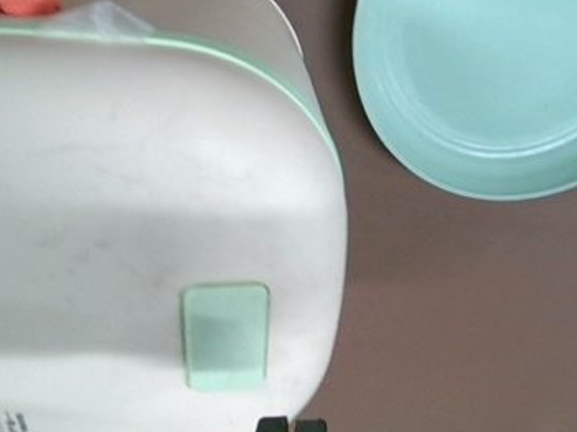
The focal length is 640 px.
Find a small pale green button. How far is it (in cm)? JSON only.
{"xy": [223, 315], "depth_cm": 19.0}
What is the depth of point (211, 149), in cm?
16.6
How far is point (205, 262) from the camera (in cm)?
17.9
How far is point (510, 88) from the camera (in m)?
0.36
